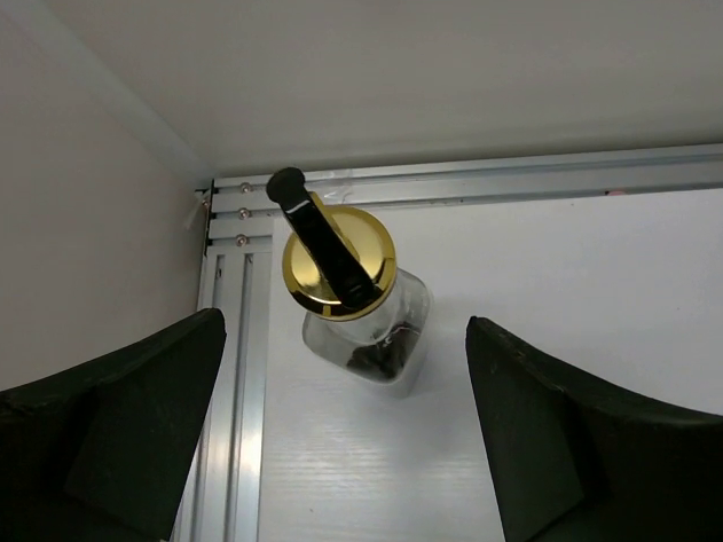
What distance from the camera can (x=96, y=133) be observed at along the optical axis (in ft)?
1.10

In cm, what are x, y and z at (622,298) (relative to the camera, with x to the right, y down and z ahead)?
(22.0, 2.3, 37.6)

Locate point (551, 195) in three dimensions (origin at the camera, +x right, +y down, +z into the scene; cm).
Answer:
(17.7, -7.0, 41.8)

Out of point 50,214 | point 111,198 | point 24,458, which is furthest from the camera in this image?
point 111,198

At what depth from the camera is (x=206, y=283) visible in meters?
0.44

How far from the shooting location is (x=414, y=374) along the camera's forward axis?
0.37 m

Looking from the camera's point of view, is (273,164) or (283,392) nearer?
(283,392)

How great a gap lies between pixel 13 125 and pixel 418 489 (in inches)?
14.63

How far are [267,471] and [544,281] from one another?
284 mm

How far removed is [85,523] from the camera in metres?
0.08

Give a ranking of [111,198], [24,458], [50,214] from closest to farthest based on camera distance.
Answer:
[24,458], [50,214], [111,198]

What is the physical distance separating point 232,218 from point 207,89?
0.455 ft

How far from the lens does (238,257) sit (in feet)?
1.46

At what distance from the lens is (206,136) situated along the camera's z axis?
0.42 m

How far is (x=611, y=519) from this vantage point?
67 mm

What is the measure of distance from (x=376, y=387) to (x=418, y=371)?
0.125 feet

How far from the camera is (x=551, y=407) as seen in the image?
8.3cm

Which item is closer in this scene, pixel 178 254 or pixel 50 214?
pixel 50 214

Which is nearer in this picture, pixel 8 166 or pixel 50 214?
pixel 8 166

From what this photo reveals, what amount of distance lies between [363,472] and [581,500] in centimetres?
31.4

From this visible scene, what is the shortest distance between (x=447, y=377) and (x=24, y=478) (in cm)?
33.8

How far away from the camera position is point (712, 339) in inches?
14.09

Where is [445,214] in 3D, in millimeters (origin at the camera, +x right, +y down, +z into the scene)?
(78, -52, 419)
